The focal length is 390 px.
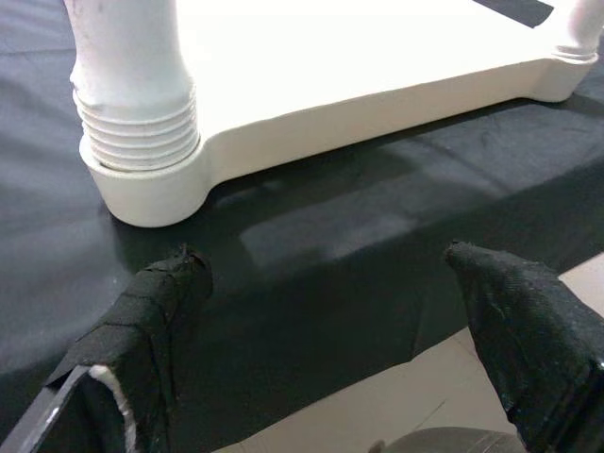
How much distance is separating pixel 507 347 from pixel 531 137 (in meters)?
0.244

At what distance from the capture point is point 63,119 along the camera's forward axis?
0.237 metres

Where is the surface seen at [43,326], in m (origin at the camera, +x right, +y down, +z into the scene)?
(-0.104, 0.040, 0.151)

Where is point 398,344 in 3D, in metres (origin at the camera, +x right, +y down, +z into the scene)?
(0.064, 0.082, 0.258)

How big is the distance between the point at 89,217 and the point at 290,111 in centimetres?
11.5

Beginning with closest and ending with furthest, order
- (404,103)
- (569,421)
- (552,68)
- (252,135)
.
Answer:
(569,421) → (252,135) → (404,103) → (552,68)

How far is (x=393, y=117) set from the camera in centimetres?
24.2

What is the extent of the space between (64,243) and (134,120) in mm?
74

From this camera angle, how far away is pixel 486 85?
0.271 metres

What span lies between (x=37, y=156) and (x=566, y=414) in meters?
0.256

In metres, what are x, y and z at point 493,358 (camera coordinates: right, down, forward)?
(0.041, 0.029, 0.081)

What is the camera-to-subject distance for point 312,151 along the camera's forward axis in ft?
0.742

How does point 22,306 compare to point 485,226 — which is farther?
point 485,226

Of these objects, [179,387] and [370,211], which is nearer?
[179,387]

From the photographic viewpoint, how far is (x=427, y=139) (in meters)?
0.253

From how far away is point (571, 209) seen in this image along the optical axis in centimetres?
27.0

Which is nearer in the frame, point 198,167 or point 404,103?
point 198,167

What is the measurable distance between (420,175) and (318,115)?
0.072 meters

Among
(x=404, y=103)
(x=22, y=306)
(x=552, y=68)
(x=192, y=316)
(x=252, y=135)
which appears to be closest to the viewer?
(x=192, y=316)

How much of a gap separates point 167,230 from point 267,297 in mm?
60

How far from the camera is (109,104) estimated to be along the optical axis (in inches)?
5.60

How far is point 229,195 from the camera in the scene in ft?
0.673

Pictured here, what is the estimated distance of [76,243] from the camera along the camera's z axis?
0.177 meters
